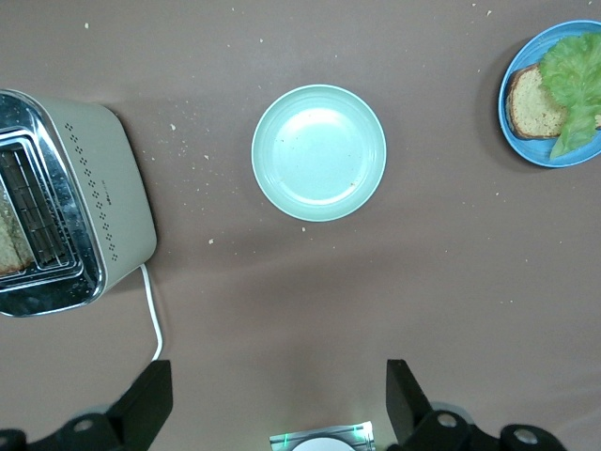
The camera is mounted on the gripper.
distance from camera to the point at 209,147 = 55.5 cm
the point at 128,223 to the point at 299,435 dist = 50.0 cm
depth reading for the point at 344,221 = 58.3 cm
